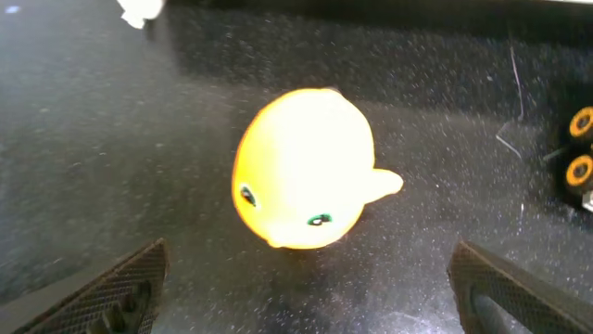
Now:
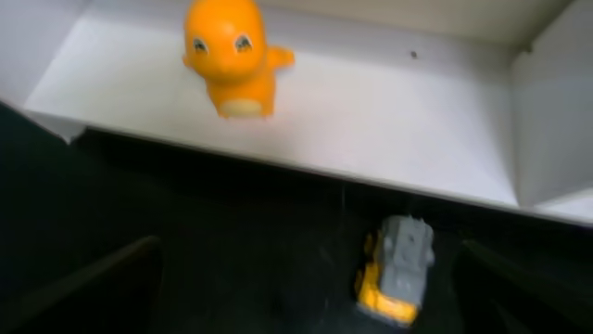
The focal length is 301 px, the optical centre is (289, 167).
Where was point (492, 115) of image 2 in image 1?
out of view
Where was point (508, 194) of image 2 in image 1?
out of view
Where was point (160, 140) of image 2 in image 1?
out of view
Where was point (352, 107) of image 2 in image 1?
out of view
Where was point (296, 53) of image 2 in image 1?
out of view
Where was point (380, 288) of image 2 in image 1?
out of view
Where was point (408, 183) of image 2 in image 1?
out of view
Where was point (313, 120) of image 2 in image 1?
out of view
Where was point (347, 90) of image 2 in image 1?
out of view
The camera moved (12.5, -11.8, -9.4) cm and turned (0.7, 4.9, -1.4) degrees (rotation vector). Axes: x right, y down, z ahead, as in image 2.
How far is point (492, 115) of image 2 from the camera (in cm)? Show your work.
Same point in image 1: out of view, so can't triangulate
Depth by eye ≈ 31.4 cm
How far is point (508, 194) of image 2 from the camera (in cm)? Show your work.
Same point in image 1: out of view, so can't triangulate
Depth by eye ≈ 28.4 cm
